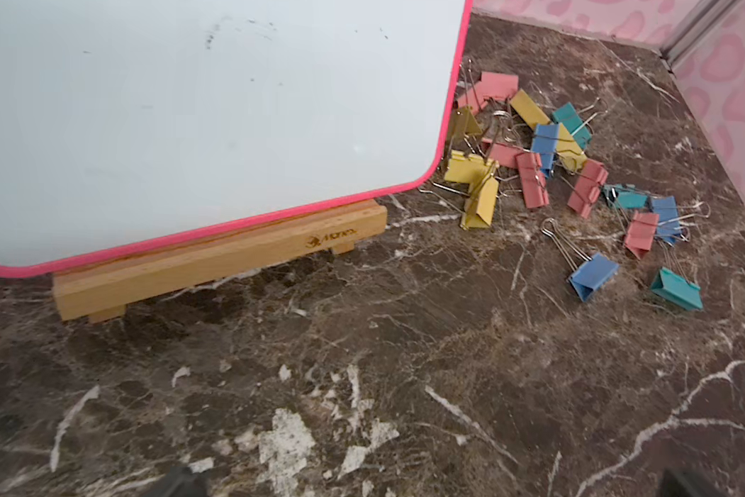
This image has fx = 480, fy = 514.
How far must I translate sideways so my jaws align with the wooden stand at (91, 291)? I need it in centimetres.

17.3 centimetres left, more or less.

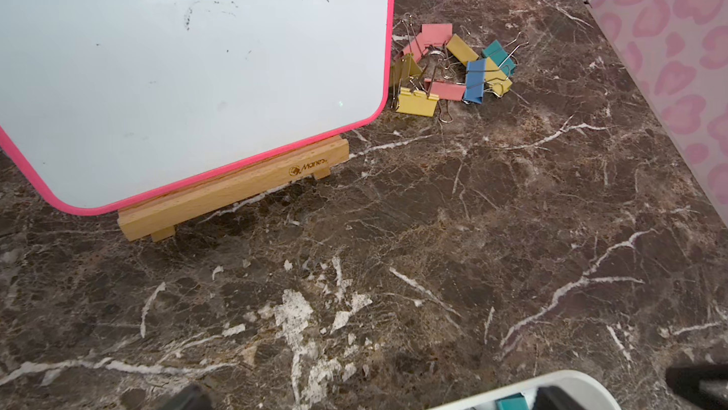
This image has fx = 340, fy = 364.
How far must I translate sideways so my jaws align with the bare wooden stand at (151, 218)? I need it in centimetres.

16.3 centimetres left, more or less.

